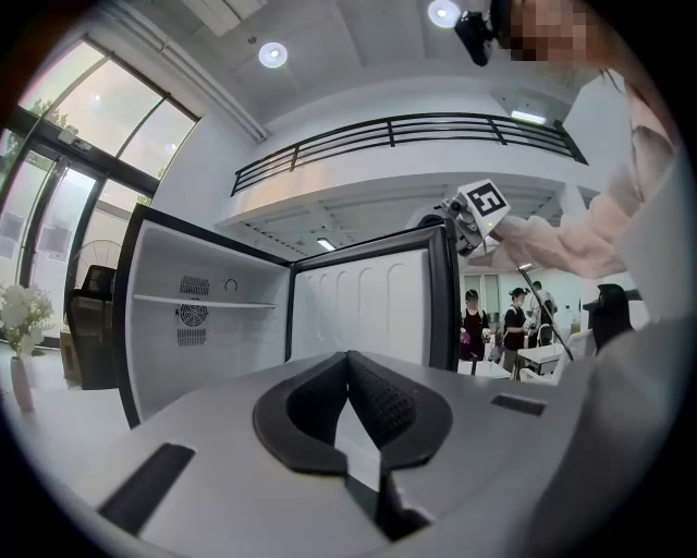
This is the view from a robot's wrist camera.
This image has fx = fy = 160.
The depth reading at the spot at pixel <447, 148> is 1.35 meters.
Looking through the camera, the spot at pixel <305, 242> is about 4.09 meters away.
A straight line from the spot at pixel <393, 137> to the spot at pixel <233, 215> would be 2.72 meters long.
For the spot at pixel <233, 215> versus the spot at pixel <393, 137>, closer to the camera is the spot at pixel <393, 137>.
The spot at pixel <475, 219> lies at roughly 0.22 meters from the camera.
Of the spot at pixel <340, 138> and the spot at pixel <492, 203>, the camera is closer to the spot at pixel <492, 203>.
